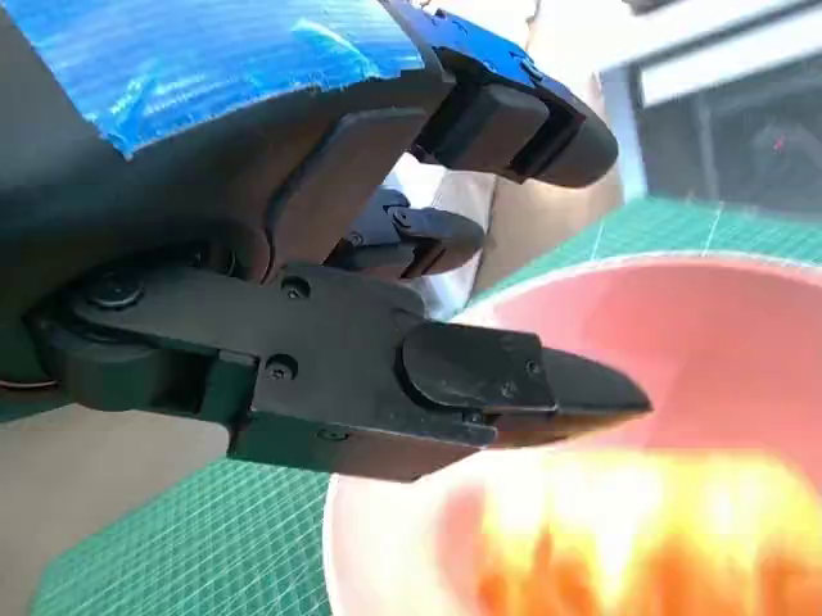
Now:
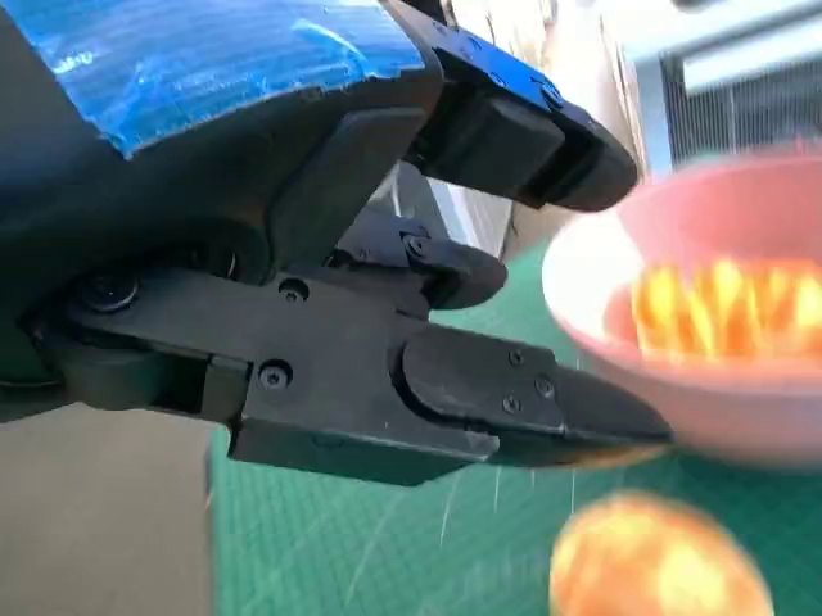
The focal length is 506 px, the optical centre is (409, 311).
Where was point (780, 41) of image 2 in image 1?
[749, 44]
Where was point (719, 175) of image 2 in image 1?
[615, 266]
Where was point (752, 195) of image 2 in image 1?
[657, 294]
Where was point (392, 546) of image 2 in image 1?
out of view
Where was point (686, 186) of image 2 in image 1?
[576, 279]
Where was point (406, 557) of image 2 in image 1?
out of view
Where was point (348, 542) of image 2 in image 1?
out of view
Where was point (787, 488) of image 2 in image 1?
out of view
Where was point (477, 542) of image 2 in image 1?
out of view
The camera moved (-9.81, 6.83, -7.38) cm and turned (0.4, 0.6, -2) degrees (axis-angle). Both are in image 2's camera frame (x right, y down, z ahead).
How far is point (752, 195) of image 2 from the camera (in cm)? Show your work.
Match in image 1: (657, 294)
Lens distortion: small
Corrected for the turn = (657, 294) rotated by (-0.4, -0.6, 2) degrees = (651, 306)
Shift in y = 306 - 195 = 111 px
Pixels from centre = 306 - 311 = -5 px
Depth = (focal length * move down - pixels from centre * move ahead) / shift = (506 * 6.83 - (-5) * (-7.38)) / 111 = (3455.98 - 36.9) / 111 = 3419.08 / 111 = 30.8 cm
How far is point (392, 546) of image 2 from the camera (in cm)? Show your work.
Match in image 1: out of view, so can't triangulate
Estimated depth ≈ 28.4 cm
